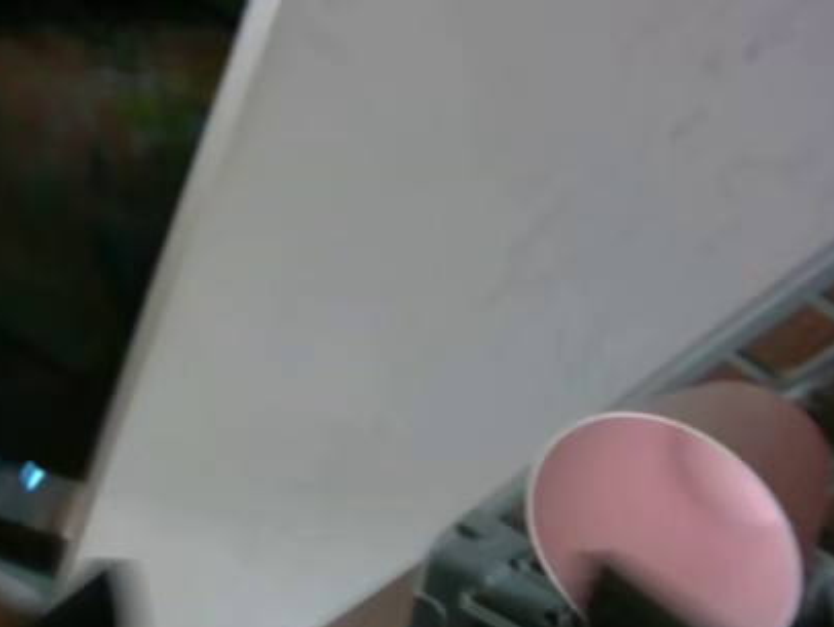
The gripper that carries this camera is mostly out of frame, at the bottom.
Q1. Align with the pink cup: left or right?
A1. right

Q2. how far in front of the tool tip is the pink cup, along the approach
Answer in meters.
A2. 0.117

